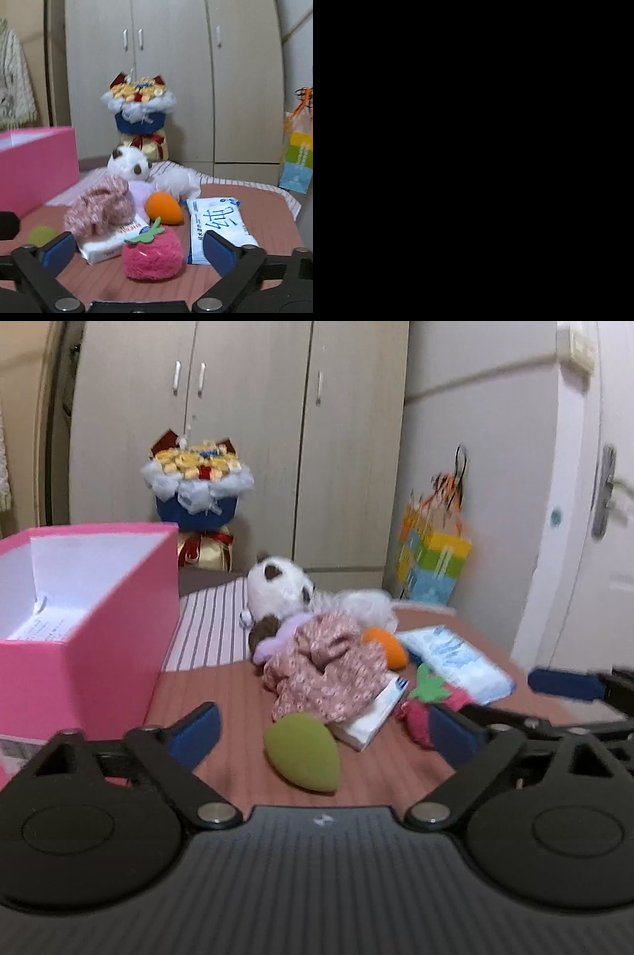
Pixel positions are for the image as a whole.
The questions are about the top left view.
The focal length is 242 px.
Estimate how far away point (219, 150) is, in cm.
108.1
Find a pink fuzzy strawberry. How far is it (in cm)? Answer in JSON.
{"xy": [152, 258], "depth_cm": 20.3}
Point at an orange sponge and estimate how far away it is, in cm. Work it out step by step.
Position in the image: (164, 209)
Endpoints: (144, 208), (181, 208)
Span in the image = 181 - 144 = 37 px
Real span ~ 4.8 cm
Depth = focal length * real span / span in the image = 242 * 4.8 / 37 = 31.4 cm
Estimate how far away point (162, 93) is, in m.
0.837
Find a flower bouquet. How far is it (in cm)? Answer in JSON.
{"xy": [139, 107], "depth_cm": 81.8}
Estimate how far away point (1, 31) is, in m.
0.967
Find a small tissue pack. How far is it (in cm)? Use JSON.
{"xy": [109, 243], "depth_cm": 24.6}
